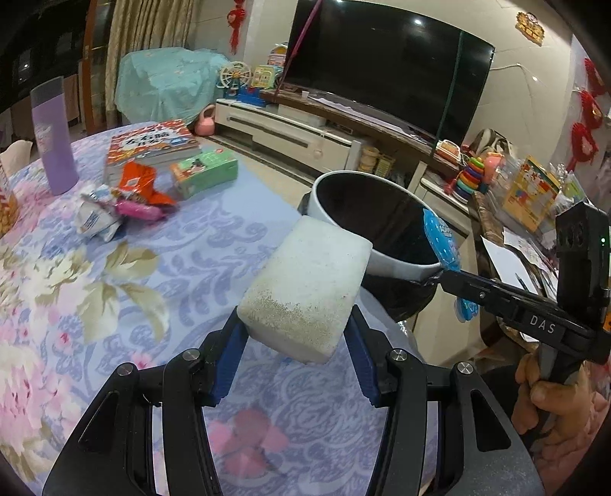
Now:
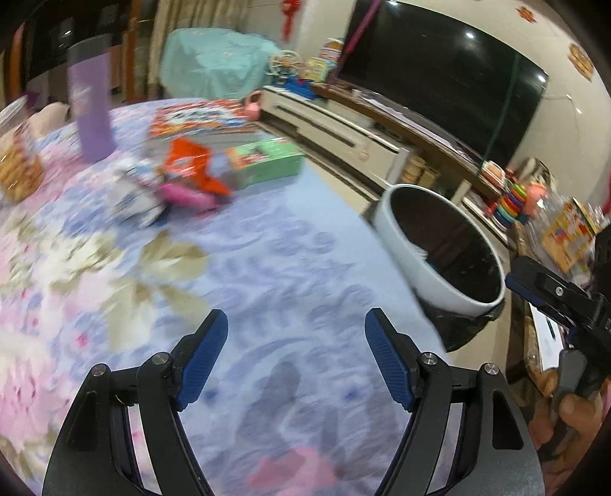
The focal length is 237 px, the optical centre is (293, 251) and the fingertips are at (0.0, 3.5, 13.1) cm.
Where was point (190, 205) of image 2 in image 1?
[142, 217]
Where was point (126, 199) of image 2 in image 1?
[90, 218]
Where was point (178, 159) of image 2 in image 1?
[130, 180]
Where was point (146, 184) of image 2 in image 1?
[105, 204]
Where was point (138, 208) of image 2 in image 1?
[100, 226]
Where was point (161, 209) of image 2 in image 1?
[119, 224]
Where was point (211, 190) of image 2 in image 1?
[159, 202]
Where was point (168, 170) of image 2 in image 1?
[122, 191]
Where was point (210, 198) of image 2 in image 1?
[159, 209]
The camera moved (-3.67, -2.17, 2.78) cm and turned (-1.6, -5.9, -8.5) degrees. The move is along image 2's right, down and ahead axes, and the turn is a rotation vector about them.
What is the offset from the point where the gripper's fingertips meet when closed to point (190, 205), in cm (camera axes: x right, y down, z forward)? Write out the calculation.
In image 1: (142, 217)
Lens distortion: too large to triangulate
Estimated depth ≈ 19.0 cm
Right of the camera ≈ -9.0 cm
Down from the camera ≈ -4.0 cm
From the fingertips = (right, down, depth) − fingertips = (-9.0, -4.0, 19.0) − (0.0, 3.5, 13.1) = (-9.0, -7.5, 5.9) cm
Between the fingers? no
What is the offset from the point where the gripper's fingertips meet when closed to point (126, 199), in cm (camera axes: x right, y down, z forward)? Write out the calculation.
In image 1: (90, 218)
Lens distortion: too large to triangulate
Estimated depth ≈ 16.1 cm
Right of the camera ≈ -14.3 cm
Down from the camera ≈ -4.5 cm
From the fingertips = (right, down, depth) − fingertips = (-14.3, -4.5, 16.1) − (0.0, 3.5, 13.1) = (-14.3, -8.0, 3.0) cm
Between the fingers? no
